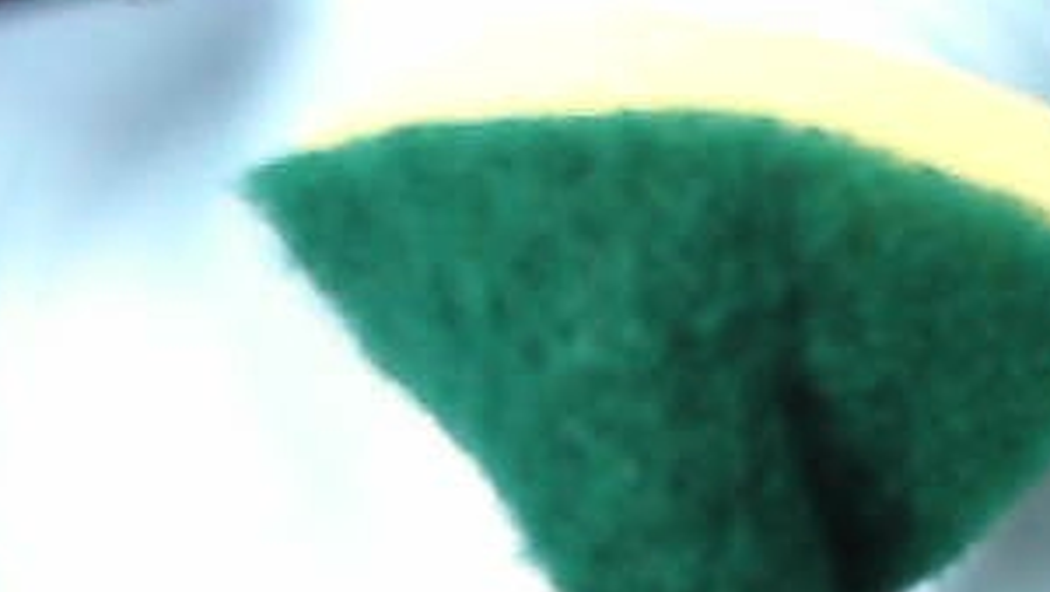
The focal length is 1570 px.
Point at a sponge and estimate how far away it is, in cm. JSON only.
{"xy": [757, 306], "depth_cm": 10.0}
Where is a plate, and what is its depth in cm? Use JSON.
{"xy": [152, 586], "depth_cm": 24.3}
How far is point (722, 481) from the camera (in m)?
0.10
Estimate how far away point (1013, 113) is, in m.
0.12
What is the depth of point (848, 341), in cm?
10.4
